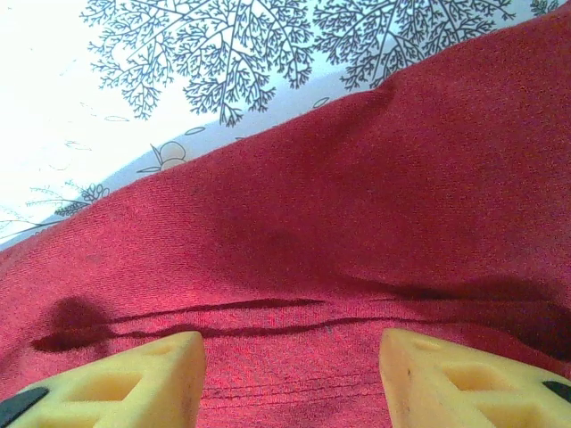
- which of the point at (x=350, y=218) and the point at (x=526, y=390) does the camera see from farther away
= point at (x=350, y=218)
- Estimate, in the real 3D scene, the distance from the point at (x=293, y=95) to the point at (x=526, y=390). (Unit: cm) Number only.
= 10.0
- How far would I have to move to get from the point at (x=350, y=218) to the point at (x=277, y=263) in a straight line? (Unit: cm) Number only.
= 2.7
